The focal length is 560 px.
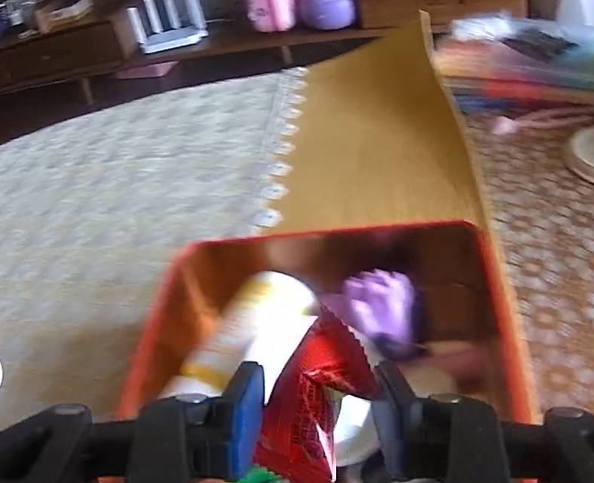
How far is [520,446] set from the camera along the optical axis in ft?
0.28

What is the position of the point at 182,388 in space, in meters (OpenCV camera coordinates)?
(-0.058, 0.073, 0.270)

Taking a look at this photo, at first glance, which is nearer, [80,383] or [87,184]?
[80,383]

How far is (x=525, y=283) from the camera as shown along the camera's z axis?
1.141ft

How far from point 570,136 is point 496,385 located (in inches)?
11.59

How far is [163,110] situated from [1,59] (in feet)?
5.74

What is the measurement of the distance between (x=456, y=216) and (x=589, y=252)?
0.10m

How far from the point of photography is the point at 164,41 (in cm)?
188.5

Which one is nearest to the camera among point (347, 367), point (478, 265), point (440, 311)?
point (347, 367)

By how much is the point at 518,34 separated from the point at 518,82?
5.5 centimetres

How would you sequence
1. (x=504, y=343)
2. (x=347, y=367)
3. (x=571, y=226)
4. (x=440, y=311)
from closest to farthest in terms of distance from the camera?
(x=347, y=367) → (x=504, y=343) → (x=440, y=311) → (x=571, y=226)

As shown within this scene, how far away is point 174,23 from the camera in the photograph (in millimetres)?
1906

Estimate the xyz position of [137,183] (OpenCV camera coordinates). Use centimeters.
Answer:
(-15.9, -5.8, 54.2)

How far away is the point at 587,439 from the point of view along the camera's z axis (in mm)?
76

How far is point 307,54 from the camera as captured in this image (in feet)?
5.89

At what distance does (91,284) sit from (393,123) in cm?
31.2

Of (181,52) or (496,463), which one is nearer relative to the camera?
(496,463)

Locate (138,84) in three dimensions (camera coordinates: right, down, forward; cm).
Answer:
(-61.4, -60.3, 205.1)

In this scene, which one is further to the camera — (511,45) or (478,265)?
(511,45)

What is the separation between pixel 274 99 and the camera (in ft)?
2.01

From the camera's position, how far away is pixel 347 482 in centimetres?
23.8

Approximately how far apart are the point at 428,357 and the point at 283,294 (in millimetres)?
87

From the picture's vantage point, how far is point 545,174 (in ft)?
1.40
